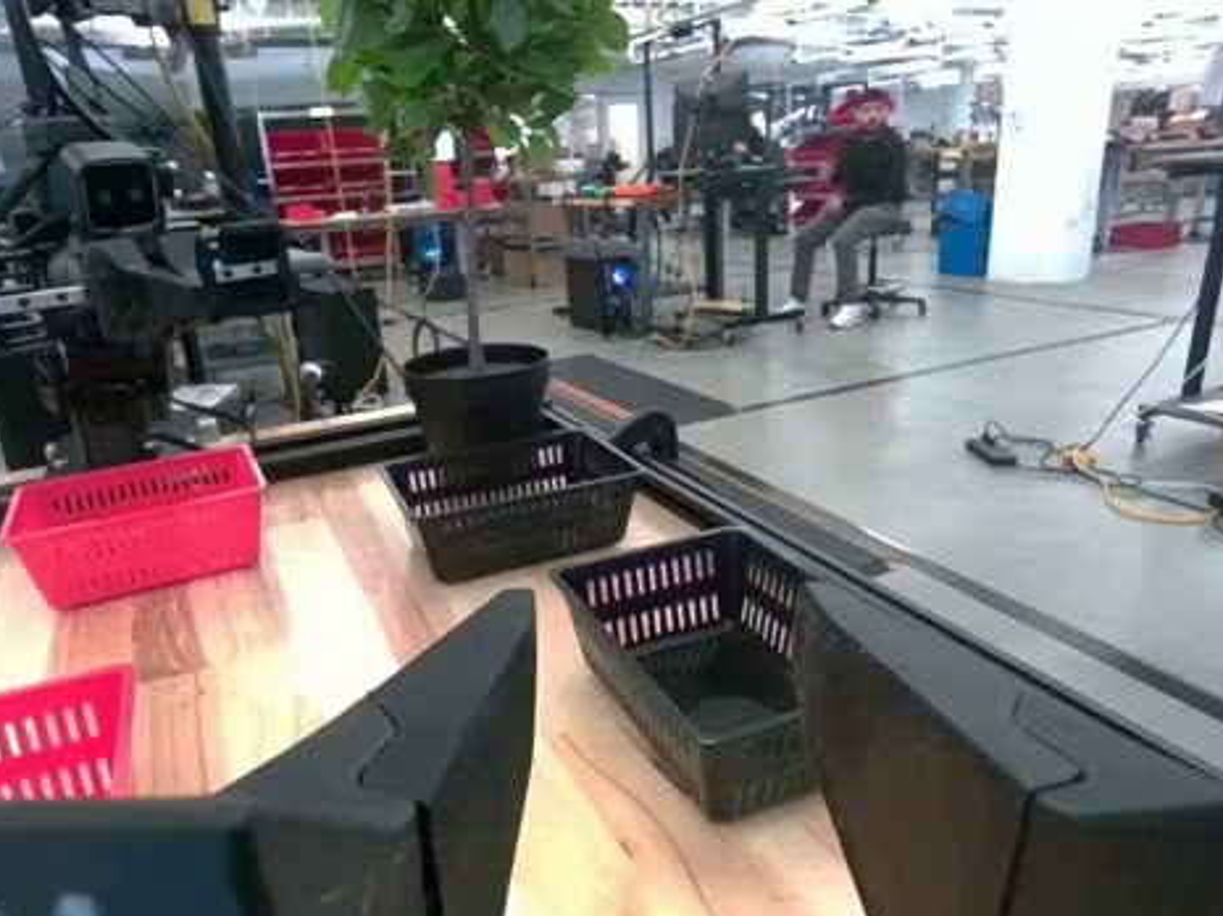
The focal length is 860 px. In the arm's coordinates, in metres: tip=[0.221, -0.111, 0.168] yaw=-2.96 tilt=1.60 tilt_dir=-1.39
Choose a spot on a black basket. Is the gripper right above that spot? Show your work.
Black basket: at (682, 606)
Where the gripper would land: below the image
Offset right in the image: about 0.036 m
Offset up in the image: about 0.312 m
Image right, in the arm's axes = (cos(yaw), sin(yaw)) = (cos(-2.96), sin(-2.96)) = (-0.984, -0.181)
Image up, in the arm's axes = (-sin(yaw), cos(yaw)) = (0.181, -0.984)
Move = offset right * image right + offset up * image up = 0.036 * (-0.984, -0.181) + 0.312 * (0.181, -0.984) = (0.021, -0.314) m
Target = tip + move = (0.221, -0.111) + (0.021, -0.314) = (0.242, -0.425) m
Distance to move = sqrt(0.021^2 + (-0.314)^2) = 0.315 m
Lined up (within 0.02 m)? 0.315 >= 0.02, so no
